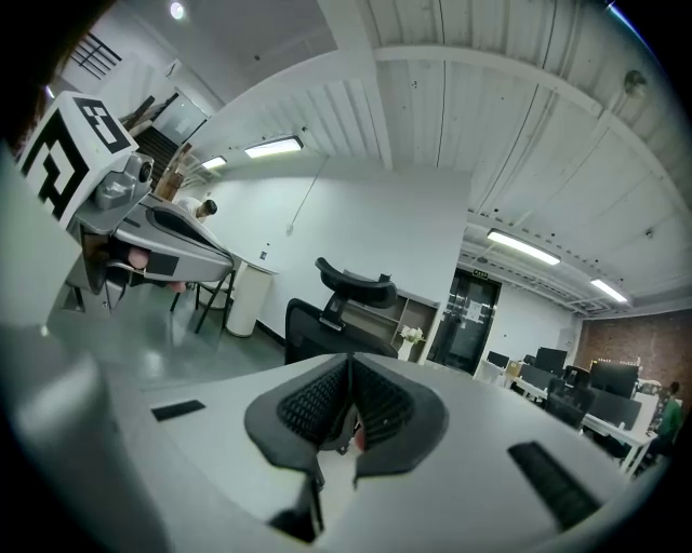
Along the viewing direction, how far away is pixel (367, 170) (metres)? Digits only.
1.886
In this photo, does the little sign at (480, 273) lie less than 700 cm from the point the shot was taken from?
yes
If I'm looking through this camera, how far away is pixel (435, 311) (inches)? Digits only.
49.5
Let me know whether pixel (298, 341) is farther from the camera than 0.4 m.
yes
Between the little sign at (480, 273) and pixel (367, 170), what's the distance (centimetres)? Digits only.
324.5
